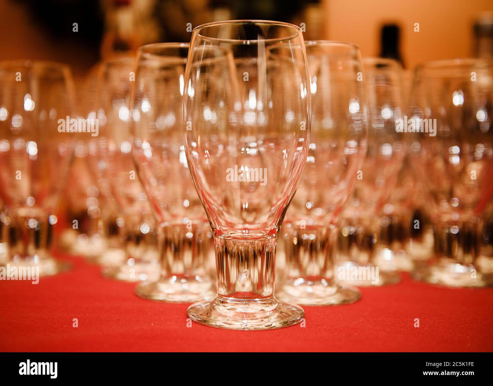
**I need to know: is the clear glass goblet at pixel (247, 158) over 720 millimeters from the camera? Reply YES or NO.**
NO

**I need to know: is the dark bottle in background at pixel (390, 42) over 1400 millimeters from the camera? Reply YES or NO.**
NO

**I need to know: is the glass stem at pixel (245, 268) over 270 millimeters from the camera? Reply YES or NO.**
YES

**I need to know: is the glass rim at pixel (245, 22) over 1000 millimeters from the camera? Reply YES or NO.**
NO

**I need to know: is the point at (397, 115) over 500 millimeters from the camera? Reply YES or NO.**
YES

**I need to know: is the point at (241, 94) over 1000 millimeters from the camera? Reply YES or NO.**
NO

